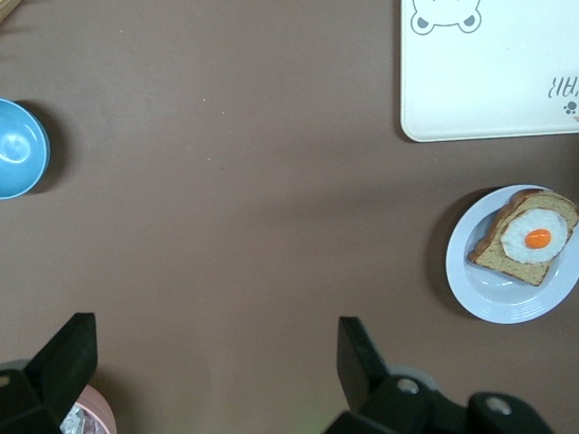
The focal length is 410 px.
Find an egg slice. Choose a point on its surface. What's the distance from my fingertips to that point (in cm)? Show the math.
Where the fingertips would meet: at (217, 339), depth ≈ 16.4 cm
Egg slice: at (532, 238), depth ≈ 59.4 cm
Ahead = object depth - fingertip depth = 59.4 - 16.4 = 43.0 cm
Right of the fingertips ≈ 43.3 cm
Down from the fingertips ≈ 1.7 cm
Straight-line distance = √(ahead² + right² + down²) = √(43.0² + 43.3² + 1.7²) = 61.0 cm
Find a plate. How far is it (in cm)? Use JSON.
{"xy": [495, 296], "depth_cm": 63.9}
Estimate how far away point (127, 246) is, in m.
0.622
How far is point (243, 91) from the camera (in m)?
0.595
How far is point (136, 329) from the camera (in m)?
0.644
